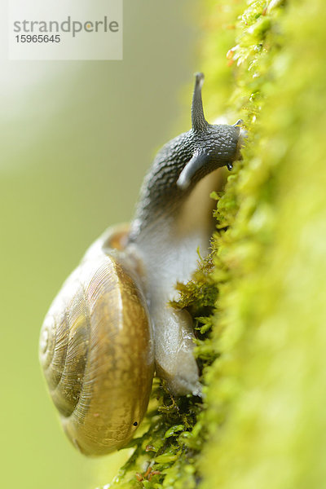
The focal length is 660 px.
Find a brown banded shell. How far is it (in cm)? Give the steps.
Pixel: (99, 354)
Edges: (97, 248), (100, 454)
Apparent span = sqrt((100 - 97)^2 + (454 - 248)^2) = 206 px
Actual span: about 1.8 cm
Depth = focal length * actual span / apparent span = 660 * 1.8 / 206 = 5.8 cm
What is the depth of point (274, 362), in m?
0.040
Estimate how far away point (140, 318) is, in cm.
5.8
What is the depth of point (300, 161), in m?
0.041
